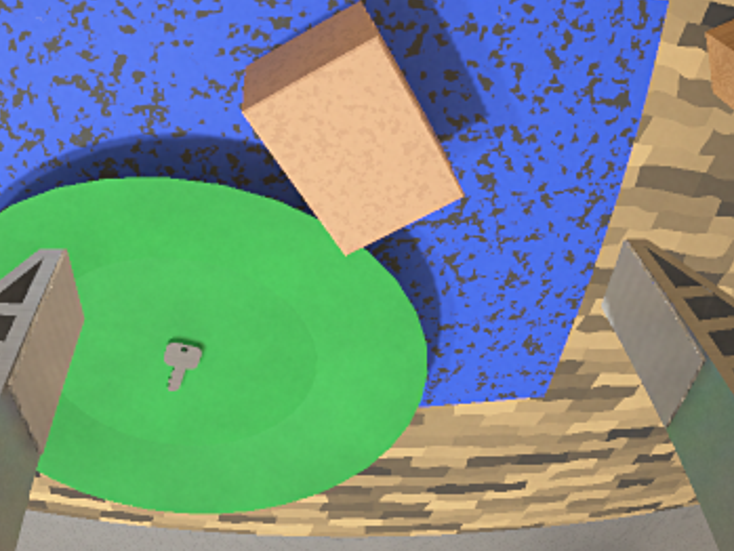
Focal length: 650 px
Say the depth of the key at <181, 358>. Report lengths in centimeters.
32.4cm
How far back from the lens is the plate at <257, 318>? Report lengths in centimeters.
31.6cm
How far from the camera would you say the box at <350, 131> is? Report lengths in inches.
8.4in
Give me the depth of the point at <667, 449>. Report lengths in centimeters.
48.0cm
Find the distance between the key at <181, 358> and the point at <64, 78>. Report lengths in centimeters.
15.7cm
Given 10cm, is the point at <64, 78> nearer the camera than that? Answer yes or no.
No
